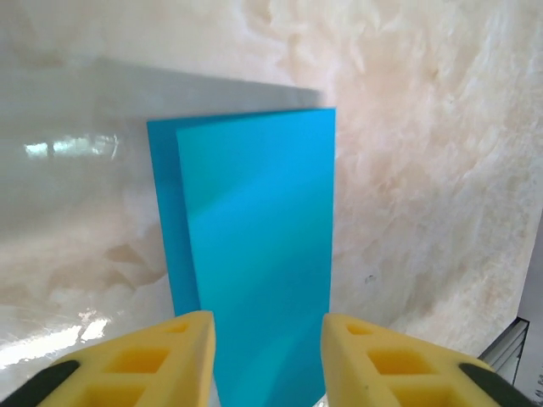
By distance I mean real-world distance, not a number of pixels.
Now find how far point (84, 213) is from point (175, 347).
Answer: 71 mm.
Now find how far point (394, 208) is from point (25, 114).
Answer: 220 mm.
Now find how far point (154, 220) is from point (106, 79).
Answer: 54 mm.
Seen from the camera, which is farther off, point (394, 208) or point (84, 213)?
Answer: Point (394, 208).
